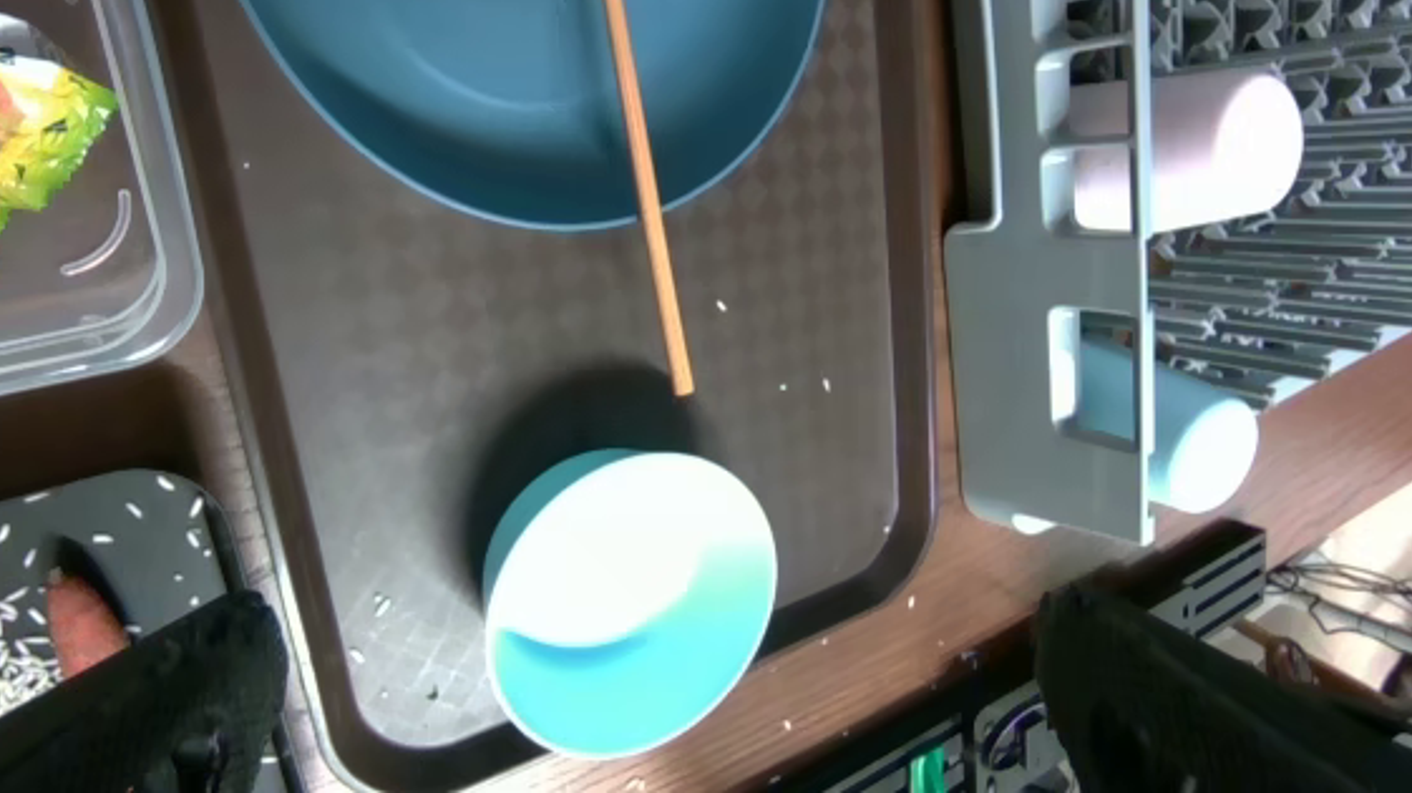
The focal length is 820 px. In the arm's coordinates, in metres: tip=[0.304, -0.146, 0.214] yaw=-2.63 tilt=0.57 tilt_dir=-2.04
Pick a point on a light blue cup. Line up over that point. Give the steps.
Light blue cup: at (605, 693)
Where the gripper would land: (354, 350)
Gap right in the picture ~ 0.088 m
Gap up in the picture ~ -0.144 m
Picture right, in the arm's axes = (cos(yaw), sin(yaw)) = (cos(-2.63), sin(-2.63)) = (-0.872, -0.490)
Picture up, in the arm's axes = (-sin(yaw), cos(yaw)) = (0.490, -0.872)
Move = gap right * picture right + gap up * picture up = 0.088 * (-0.872, -0.490) + (-0.144) * (0.490, -0.872) = (-0.147, 0.082) m
New position = tip + move = (0.304, -0.146) + (-0.147, 0.082) = (0.157, -0.064) m
Distance to move = sqrt((-0.147)**2 + 0.082**2) = 0.168 m
Lined up before moving (within 0.02 m)? 0.168 >= 0.02, so no
